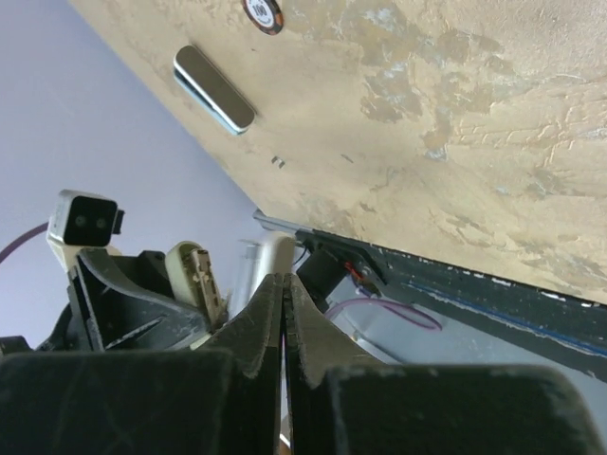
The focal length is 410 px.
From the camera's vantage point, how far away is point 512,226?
29.2cm

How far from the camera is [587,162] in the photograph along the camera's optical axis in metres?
0.209

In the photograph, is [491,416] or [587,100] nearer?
[491,416]

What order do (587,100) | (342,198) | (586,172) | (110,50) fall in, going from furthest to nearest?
(110,50)
(342,198)
(586,172)
(587,100)

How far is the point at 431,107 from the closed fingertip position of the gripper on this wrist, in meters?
0.172

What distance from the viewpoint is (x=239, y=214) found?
0.864 meters

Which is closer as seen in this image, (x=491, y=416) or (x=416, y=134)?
(x=491, y=416)

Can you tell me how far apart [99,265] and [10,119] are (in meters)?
0.542

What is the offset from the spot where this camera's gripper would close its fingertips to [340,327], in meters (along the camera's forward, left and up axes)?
(0.896, -0.101, -0.225)

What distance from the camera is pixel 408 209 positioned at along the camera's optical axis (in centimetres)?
38.4

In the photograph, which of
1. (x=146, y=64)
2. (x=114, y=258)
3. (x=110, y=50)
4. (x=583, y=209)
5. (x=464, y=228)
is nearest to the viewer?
(x=583, y=209)

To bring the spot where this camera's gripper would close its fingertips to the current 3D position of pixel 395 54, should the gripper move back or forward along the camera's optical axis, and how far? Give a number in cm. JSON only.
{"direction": "forward", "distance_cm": 9.4}

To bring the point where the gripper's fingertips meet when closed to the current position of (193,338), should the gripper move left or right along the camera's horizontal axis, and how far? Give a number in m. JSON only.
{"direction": "left", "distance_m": 0.061}

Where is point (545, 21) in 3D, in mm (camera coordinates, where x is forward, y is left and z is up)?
(171, -98, 84)

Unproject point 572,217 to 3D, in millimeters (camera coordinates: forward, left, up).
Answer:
(246, -158, 6)

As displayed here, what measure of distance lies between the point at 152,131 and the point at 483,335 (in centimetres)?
64.2

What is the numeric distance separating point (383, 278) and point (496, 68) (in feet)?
1.299

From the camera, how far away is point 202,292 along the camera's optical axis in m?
0.272

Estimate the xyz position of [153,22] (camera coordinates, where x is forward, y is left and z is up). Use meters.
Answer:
(0.455, 0.169, 0.230)

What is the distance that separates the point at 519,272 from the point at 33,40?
77.8cm

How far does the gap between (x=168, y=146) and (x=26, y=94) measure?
24.3 centimetres

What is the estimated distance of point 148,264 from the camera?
13.12 inches

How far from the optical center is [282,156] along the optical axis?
503mm

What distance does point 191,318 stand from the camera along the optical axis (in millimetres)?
255

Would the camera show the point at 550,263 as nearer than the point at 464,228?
Yes

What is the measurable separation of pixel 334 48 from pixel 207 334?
203 millimetres

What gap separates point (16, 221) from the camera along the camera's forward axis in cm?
68.1
